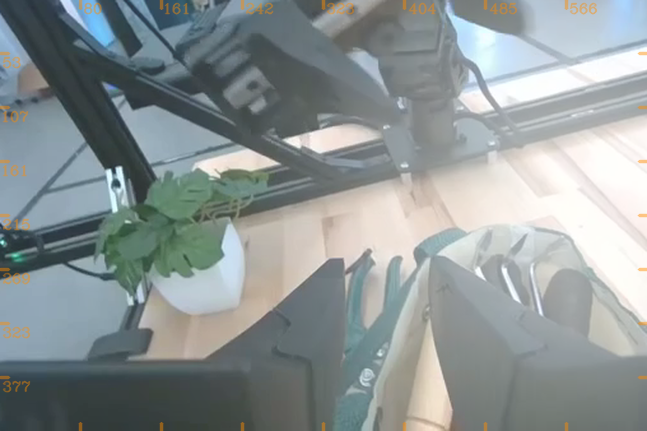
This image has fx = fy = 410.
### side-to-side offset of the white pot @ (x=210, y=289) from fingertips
I'd say 13.5 cm to the left.

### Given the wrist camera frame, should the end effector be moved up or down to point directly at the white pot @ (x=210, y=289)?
Head down to aim at the white pot @ (x=210, y=289).

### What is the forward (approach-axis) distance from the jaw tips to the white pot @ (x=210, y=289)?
Still 22.3 cm.

